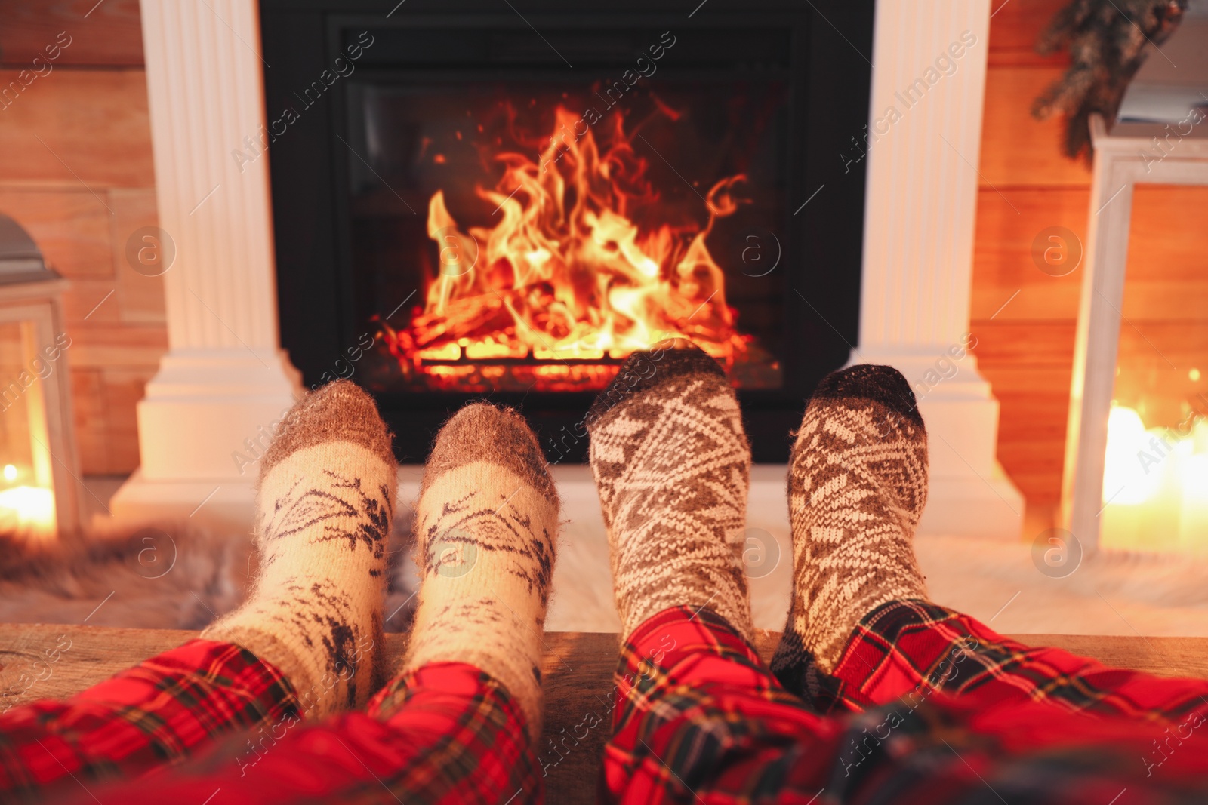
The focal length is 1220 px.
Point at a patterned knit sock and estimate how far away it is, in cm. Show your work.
Pixel: (320, 551)
Endpoints: (308, 714), (337, 382)
Size in the image = √((337 − 308)² + (714 − 382)²) = 333 px
Real size ≈ 23.0 cm
Distance from the camera = focal length × real size ÷ size in the image = 1220 × 23.0 ÷ 333 = 84.3 cm
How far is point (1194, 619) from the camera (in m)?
1.13
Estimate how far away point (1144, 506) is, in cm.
124.7
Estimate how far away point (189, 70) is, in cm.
123.4
